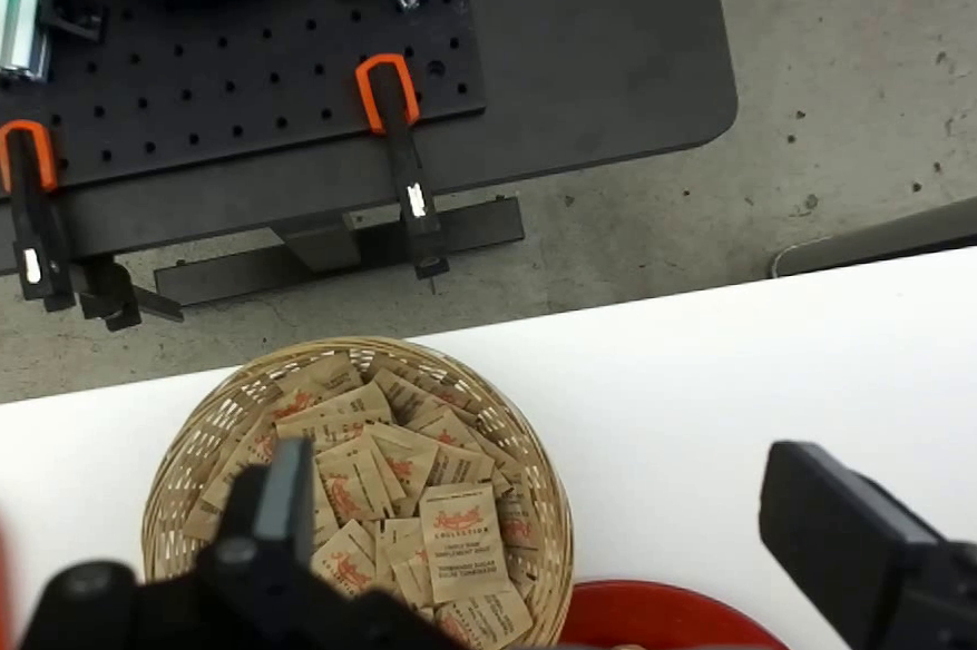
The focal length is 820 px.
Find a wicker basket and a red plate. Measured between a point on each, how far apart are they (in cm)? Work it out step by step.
Wicker basket: at (554, 504), depth ≈ 43.3 cm
Red plate: at (678, 616), depth ≈ 48.3 cm
Gap across the image ≈ 11.2 cm
Depth gap = 48.3 − 43.3 = 5.0 cm
Total distance = √(gap across the image² + depth gap²) = √(11.2² + 5.0²) = 12.3 cm
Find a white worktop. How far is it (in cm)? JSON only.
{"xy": [668, 415], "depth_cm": 48.7}
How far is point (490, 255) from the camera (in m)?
1.391
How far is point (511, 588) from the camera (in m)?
0.447
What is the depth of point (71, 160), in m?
0.467
